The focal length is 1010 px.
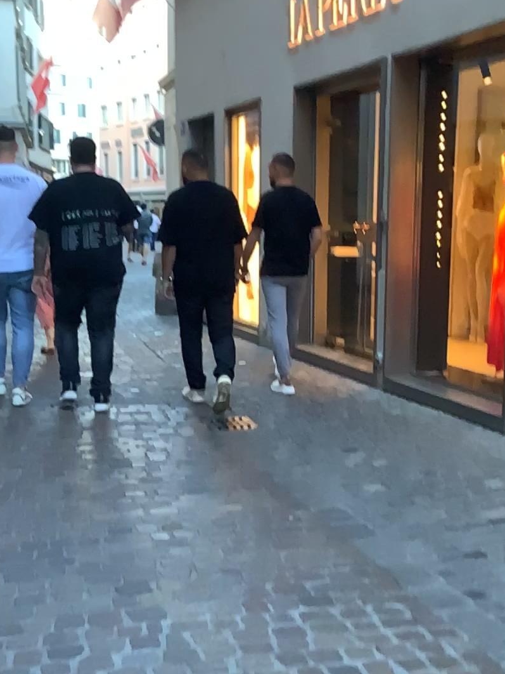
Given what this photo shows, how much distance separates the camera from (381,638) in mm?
3072

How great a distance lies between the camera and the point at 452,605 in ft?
11.0

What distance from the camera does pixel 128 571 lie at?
11.9 feet

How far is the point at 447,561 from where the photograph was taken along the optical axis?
3.77 meters

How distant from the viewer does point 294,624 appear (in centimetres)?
318

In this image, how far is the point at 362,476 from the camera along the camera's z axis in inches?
191

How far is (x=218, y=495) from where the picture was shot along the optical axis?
458 cm

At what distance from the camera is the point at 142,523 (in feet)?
13.7
